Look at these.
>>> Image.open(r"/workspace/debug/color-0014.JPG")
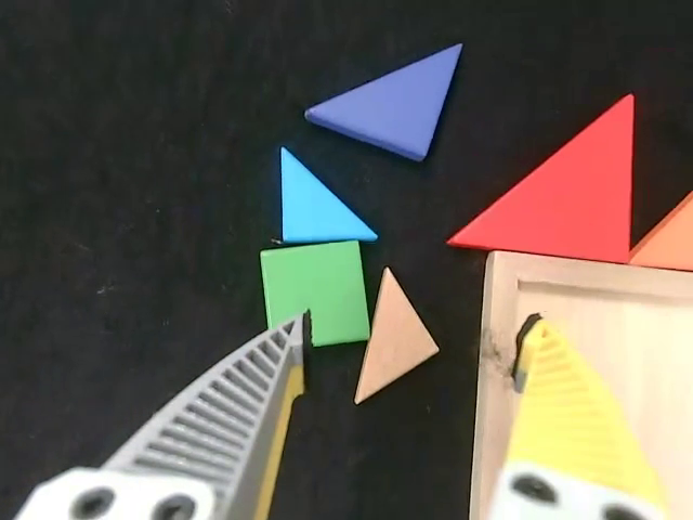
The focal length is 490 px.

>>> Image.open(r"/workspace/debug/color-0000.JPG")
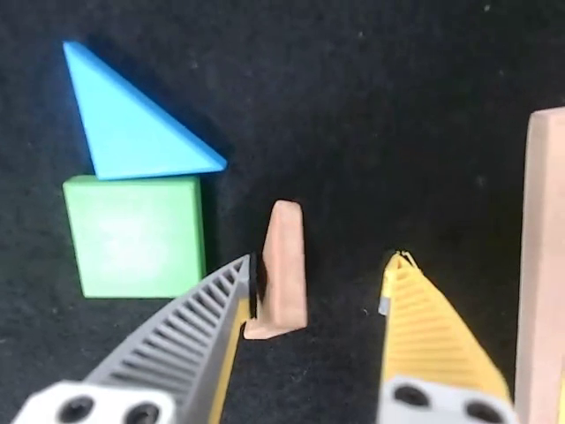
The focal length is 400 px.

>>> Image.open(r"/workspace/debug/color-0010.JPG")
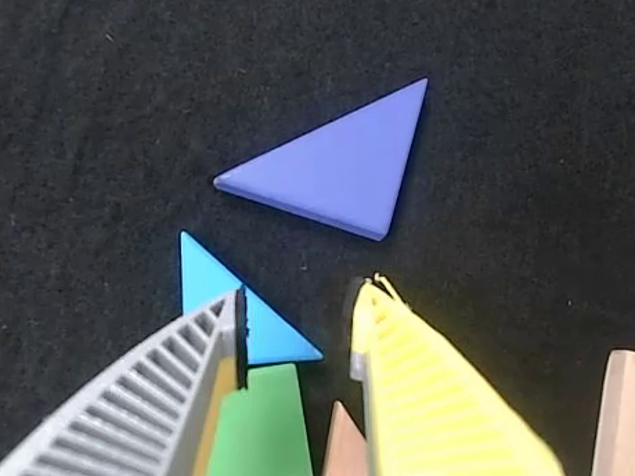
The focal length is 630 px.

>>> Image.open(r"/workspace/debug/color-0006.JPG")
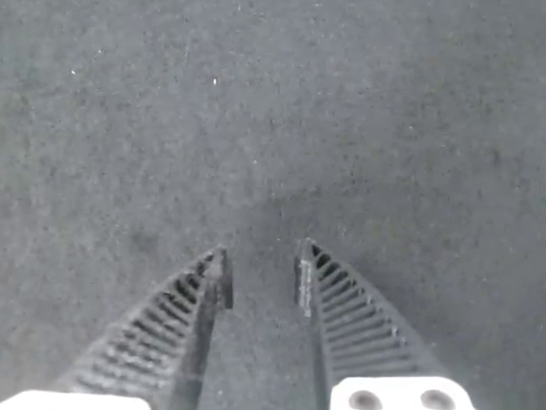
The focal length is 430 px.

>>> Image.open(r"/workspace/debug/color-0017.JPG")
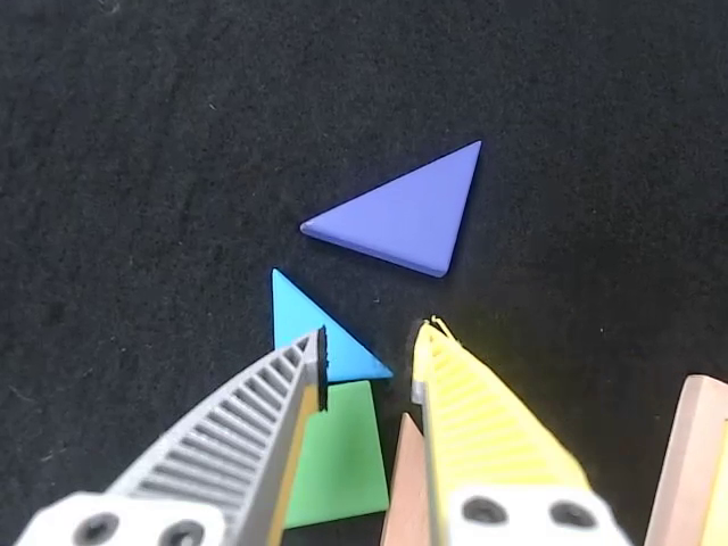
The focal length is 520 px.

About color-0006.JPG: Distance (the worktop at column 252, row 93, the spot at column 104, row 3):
61 mm
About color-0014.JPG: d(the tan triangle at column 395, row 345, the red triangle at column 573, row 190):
90 mm
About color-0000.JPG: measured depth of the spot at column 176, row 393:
77 mm
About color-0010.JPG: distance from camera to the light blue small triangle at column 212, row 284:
156 mm
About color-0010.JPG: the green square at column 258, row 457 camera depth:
148 mm
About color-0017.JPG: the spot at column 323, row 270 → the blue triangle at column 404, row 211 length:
32 mm
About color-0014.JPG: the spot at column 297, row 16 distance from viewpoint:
192 mm
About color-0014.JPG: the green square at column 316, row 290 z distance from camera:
171 mm
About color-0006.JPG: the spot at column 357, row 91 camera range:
153 mm
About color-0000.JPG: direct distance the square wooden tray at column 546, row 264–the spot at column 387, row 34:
78 mm
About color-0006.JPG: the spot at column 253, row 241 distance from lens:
149 mm
